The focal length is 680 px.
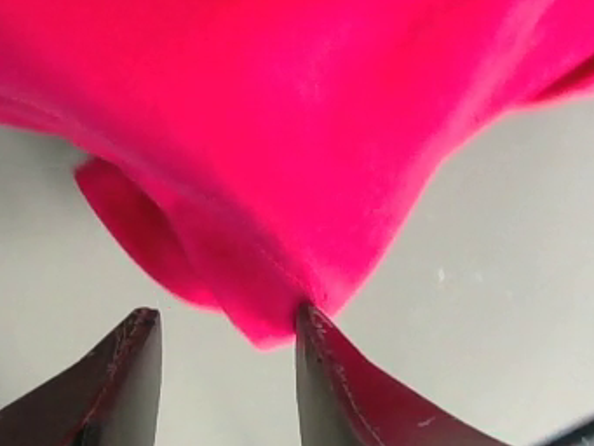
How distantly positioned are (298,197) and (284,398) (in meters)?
0.14

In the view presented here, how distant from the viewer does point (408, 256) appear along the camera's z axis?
241 millimetres

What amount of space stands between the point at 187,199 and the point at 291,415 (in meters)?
0.16

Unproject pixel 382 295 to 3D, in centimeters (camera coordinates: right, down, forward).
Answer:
(3.0, 2.6, 24.8)

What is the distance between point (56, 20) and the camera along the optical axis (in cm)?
12.2

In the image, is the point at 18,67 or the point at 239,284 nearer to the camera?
the point at 18,67

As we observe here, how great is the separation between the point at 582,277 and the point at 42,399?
0.27 meters

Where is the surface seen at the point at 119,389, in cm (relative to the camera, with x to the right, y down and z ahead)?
(-2.5, 2.4, 9.4)

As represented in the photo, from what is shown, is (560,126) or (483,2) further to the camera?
(560,126)

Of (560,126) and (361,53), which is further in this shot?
(560,126)

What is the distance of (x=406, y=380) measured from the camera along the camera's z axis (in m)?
0.30

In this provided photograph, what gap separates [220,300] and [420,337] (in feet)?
0.49

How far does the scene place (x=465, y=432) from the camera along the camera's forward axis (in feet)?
0.27

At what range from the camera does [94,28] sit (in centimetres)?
12.5

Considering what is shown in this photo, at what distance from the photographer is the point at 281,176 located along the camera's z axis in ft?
0.49

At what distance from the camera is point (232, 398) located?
250mm

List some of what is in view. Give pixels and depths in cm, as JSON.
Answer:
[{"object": "red t-shirt", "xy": [232, 63], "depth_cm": 13.9}]

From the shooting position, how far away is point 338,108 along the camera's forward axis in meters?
0.15
